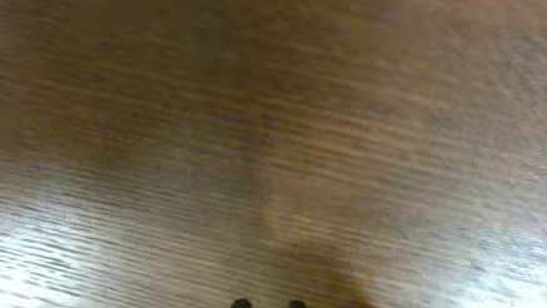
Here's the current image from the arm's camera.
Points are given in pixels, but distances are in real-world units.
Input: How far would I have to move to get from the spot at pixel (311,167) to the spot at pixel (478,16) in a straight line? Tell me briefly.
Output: Roughly 0.050 m in a straight line.
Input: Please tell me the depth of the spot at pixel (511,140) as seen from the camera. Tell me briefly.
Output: Depth: 0.093 m.
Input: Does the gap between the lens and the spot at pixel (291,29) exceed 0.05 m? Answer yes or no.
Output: yes
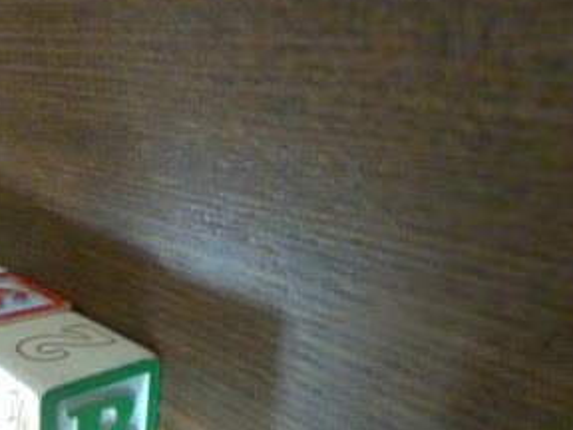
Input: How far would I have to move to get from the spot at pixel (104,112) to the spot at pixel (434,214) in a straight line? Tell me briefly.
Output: Roughly 0.077 m in a straight line.
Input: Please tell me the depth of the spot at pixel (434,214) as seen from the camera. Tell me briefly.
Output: Depth: 0.095 m.
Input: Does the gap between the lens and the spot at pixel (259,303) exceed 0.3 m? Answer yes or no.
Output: no
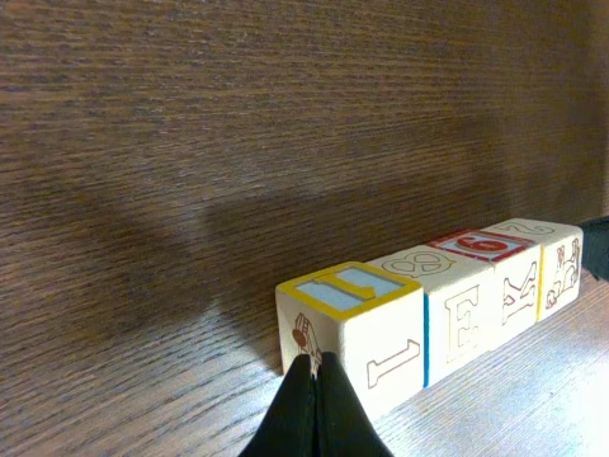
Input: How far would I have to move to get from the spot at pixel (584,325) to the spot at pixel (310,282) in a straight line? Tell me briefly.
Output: Roughly 0.217 m in a straight line.
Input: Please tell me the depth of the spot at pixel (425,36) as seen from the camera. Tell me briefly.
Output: Depth: 0.134 m.
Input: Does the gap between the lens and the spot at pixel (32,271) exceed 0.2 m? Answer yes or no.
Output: no
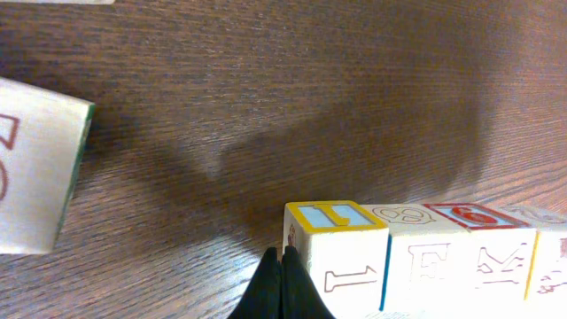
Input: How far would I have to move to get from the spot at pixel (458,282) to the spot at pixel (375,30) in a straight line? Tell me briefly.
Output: Roughly 0.107 m in a straight line.
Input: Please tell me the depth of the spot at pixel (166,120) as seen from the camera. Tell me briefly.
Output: Depth: 0.089 m.
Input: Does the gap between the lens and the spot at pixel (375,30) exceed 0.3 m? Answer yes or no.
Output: no
